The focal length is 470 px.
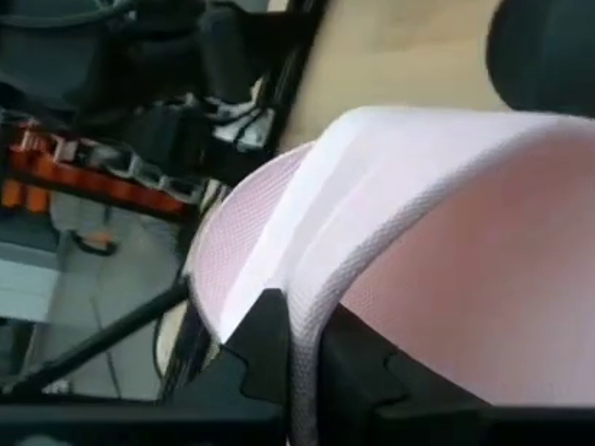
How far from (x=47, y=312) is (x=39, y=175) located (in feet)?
10.986

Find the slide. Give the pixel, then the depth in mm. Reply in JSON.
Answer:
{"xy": [306, 345], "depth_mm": 85}

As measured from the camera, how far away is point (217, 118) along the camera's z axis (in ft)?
1.948

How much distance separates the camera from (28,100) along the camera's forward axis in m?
0.254

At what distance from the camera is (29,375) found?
20.03 inches

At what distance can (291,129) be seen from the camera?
22.58 inches

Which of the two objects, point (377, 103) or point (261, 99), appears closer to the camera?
point (377, 103)

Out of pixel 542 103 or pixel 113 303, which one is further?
pixel 113 303

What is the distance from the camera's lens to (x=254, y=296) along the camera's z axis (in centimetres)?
11.9

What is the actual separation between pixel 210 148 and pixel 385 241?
0.519 m

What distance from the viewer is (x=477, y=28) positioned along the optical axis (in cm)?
37.7

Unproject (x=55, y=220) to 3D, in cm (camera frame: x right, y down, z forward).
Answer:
(-125.8, -1.2, 231.4)

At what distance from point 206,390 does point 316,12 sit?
601 mm

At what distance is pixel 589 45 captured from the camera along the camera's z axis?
19.8 centimetres

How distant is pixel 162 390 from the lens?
2.106 ft

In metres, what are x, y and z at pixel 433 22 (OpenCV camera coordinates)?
(0.114, -0.171, 0.416)

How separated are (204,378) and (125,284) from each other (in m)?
3.734

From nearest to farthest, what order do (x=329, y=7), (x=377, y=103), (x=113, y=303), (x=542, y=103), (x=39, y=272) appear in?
1. (x=542, y=103)
2. (x=377, y=103)
3. (x=329, y=7)
4. (x=113, y=303)
5. (x=39, y=272)
